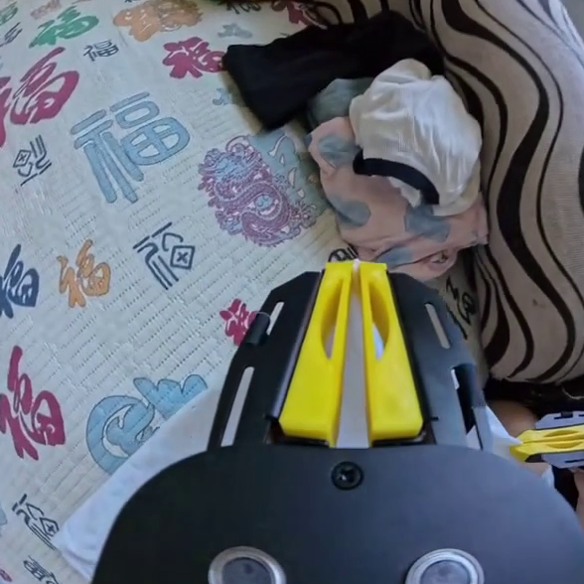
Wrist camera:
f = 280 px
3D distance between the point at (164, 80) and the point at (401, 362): 20.0 inches
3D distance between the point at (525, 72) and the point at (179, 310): 21.0 inches
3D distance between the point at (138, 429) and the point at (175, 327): 4.8 inches
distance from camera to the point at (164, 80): 13.8 inches
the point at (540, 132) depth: 8.5 inches
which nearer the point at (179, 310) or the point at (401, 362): the point at (401, 362)
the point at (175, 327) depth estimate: 11.9 inches
